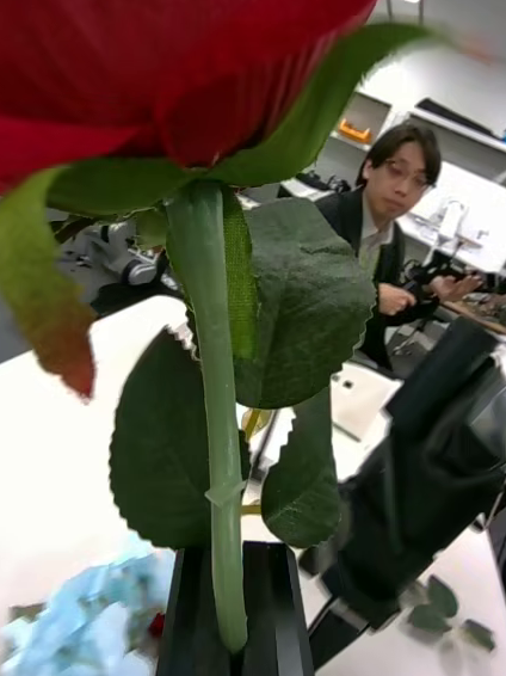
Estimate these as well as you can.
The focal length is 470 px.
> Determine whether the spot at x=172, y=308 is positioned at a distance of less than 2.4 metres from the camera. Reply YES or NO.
YES
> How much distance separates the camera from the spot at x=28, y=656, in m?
Approx. 0.298 metres
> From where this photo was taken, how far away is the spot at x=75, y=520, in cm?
Approx. 46.5 centimetres
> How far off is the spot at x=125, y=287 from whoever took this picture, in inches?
Approx. 95.5 inches
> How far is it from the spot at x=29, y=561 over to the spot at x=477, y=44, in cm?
Approx. 540.7 centimetres
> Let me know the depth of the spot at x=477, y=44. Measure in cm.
Approx. 430.9 centimetres
